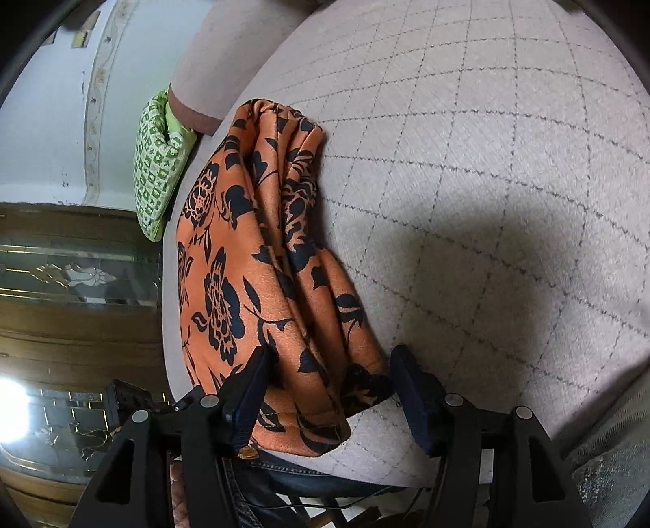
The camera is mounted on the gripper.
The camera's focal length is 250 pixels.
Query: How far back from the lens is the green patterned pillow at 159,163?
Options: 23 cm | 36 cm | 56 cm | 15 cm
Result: 56 cm
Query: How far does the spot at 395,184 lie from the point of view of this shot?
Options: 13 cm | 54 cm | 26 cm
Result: 13 cm
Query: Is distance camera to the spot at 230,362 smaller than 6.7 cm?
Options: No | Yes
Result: No
